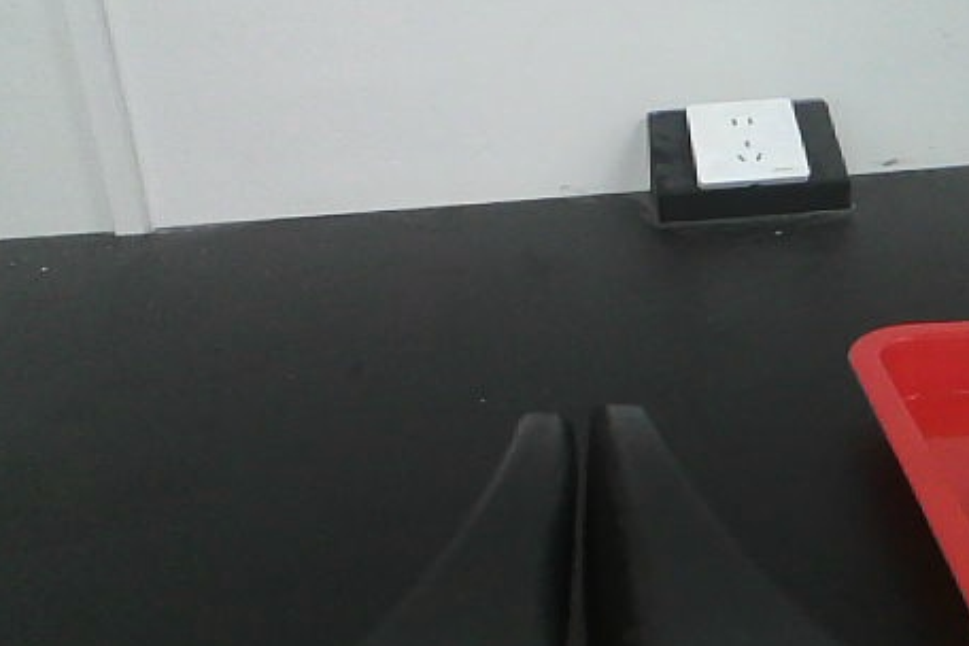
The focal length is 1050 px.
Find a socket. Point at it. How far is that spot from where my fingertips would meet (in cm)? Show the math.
Where the fingertips would meet: at (587, 483), depth ≈ 12.0 cm
Socket: at (744, 143), depth ≈ 83.0 cm
Forward = object depth − fingertip depth = 83.0 − 12.0 = 71.0 cm
Right of the fingertips ≈ 12.5 cm
Down from the fingertips ≈ -9.1 cm
Straight-line distance = √(forward² + right² + down²) = √(71.0² + 12.5² + (-9.1)²) = 72.7 cm
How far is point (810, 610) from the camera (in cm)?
38.4
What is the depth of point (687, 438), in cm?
50.8
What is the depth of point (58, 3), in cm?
84.7
